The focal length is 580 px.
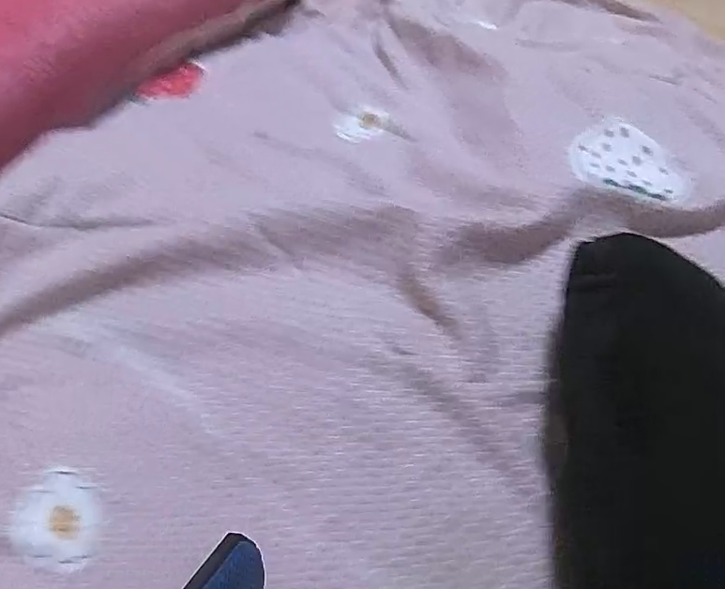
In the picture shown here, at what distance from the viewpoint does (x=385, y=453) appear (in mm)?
168

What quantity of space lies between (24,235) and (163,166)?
0.08m

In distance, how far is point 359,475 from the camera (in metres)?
0.16

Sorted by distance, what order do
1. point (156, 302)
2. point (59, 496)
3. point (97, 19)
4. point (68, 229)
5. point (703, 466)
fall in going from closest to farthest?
point (703, 466), point (59, 496), point (156, 302), point (68, 229), point (97, 19)

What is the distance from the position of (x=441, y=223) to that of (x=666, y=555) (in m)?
0.13

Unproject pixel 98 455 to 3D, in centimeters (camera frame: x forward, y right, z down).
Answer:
(17.3, -9.0, 4.8)

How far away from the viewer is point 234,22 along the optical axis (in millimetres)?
394

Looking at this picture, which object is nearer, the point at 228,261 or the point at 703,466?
the point at 703,466

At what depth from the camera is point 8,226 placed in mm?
232

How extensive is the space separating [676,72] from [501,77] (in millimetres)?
155

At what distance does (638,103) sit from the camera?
0.31 meters

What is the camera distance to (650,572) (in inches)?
4.70

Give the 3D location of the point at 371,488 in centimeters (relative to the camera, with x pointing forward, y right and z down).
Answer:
(16.2, 0.2, 5.6)

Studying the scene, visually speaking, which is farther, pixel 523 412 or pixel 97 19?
pixel 97 19

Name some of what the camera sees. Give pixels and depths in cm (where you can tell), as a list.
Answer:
- lilac flowered bedsheet (307, 312): 20.1 cm
- pink blanket (25, 22)

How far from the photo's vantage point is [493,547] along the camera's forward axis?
0.491ft

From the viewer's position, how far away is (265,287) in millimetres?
210

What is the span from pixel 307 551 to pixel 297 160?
19.6 cm
